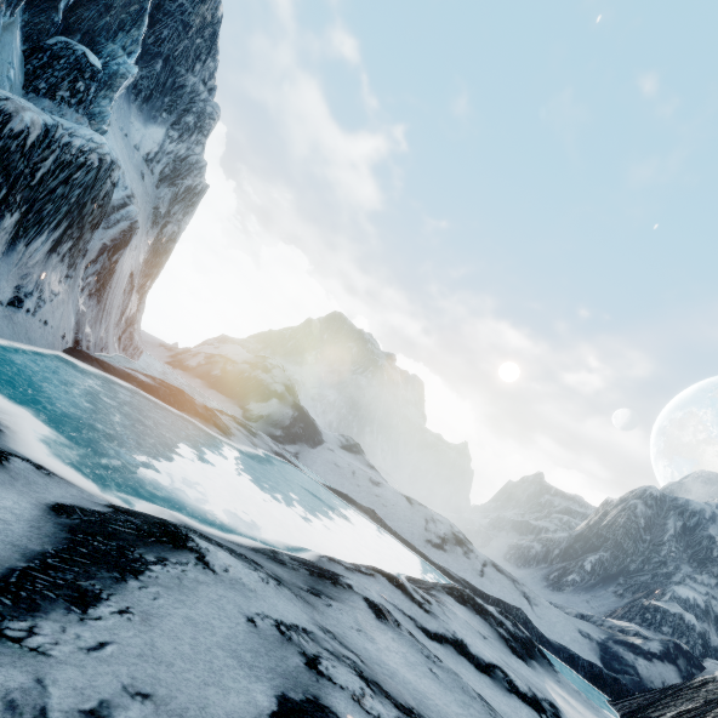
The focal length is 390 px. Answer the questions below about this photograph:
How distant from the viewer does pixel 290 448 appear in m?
31.9

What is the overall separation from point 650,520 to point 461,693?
58.9m

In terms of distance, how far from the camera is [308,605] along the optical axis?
483cm

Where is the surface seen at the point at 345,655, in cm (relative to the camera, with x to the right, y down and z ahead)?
(-14, 298, 384)

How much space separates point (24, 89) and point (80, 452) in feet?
35.8

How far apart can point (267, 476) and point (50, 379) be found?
9.01m

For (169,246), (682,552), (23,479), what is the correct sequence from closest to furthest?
1. (23,479)
2. (169,246)
3. (682,552)

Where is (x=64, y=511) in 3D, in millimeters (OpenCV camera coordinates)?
(-3164, 1648, 4246)

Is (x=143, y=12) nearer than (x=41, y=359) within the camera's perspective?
No

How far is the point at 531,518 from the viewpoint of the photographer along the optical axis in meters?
74.8

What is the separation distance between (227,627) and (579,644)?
107ft

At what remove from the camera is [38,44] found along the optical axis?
11.4 metres

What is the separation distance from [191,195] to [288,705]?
1104 inches

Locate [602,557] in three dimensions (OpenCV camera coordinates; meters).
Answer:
(29.90, 24.41, 46.31)

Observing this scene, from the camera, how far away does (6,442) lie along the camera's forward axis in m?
5.38

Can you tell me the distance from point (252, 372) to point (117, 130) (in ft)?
72.9

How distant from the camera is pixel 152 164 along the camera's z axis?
22.4 meters

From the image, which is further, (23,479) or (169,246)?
(169,246)

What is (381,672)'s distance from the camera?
167 inches

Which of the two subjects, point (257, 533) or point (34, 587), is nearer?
point (34, 587)

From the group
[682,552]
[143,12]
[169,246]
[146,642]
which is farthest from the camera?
[682,552]

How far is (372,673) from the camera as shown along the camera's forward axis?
3.91 metres

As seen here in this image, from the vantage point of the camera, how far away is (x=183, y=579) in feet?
11.6
